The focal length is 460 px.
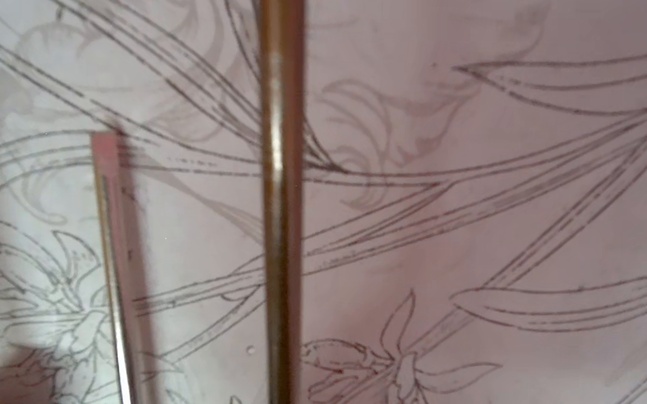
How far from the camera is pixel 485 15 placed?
3.68 inches

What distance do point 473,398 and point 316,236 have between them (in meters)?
0.054

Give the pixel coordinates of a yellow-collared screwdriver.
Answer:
[281, 220]

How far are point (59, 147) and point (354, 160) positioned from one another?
0.060 m

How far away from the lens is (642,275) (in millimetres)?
106

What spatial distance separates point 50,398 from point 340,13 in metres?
0.103

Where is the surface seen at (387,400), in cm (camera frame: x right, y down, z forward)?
(1.5, 4.5, 10.7)

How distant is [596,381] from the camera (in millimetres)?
110

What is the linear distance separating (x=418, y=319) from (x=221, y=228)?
48 millimetres

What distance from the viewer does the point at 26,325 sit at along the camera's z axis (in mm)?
97

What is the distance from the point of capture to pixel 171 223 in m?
0.096

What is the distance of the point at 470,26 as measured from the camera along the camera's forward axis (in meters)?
0.094

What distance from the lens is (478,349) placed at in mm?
106

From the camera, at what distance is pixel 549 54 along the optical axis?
96mm

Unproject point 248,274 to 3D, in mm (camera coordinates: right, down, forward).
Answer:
(-17, 15, 99)
